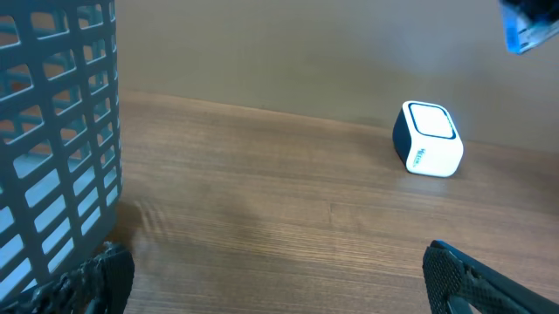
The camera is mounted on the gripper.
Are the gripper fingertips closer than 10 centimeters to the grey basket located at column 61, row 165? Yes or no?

no

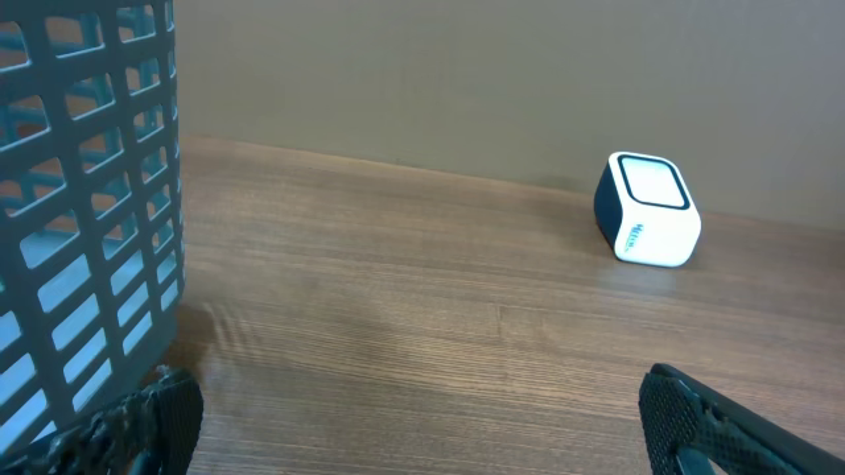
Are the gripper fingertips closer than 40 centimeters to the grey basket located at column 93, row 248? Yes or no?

yes

